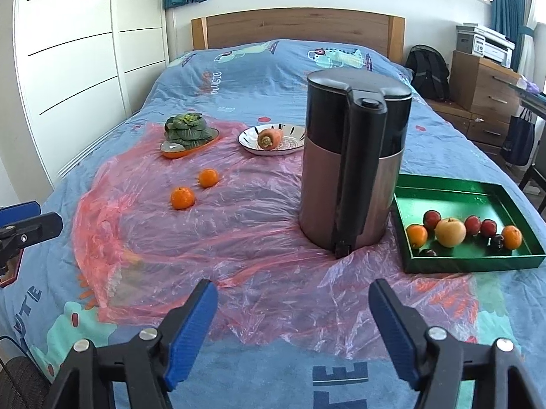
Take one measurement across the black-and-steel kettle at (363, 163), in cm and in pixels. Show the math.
Actual span ≈ 12.7 cm
Endpoints: (303, 160), (400, 166)
Span in the image = √((400 − 303)² + (166 − 160)²) = 97 px
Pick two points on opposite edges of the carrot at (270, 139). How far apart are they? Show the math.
Actual span ≈ 5.6 cm
Endpoints: (257, 139), (282, 139)
Span in the image = 282 − 257 = 25 px
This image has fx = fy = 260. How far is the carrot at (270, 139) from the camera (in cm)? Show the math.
Distance from the camera = focal length × actual span / span in the image = 260 × 5.6 / 25 = 58.2 cm
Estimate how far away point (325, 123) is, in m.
0.269
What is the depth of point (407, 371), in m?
0.064
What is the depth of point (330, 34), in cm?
144.2
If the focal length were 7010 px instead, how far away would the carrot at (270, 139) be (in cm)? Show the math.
Distance from the camera = focal length × actual span / span in the image = 7010 × 5.6 / 25 = 1570.2 cm
